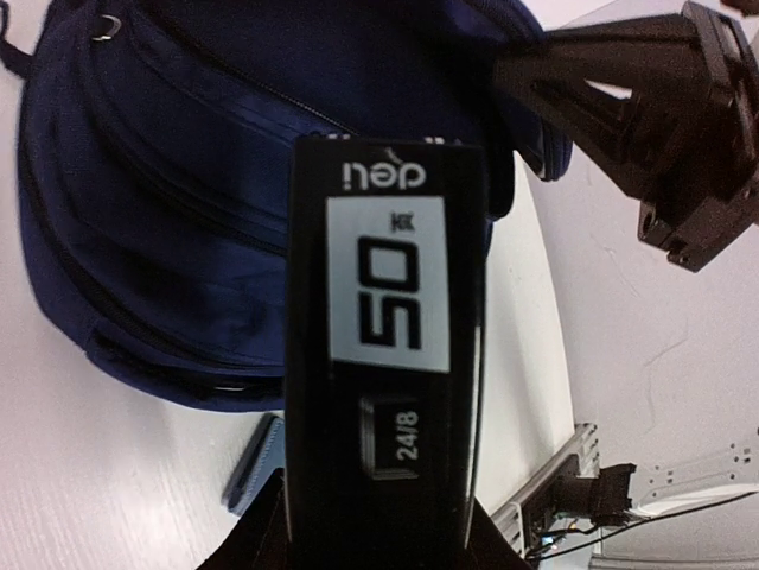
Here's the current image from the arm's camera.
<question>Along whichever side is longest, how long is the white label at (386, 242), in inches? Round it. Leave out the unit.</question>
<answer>1</answer>
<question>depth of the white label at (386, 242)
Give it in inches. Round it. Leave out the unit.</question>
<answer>2</answer>
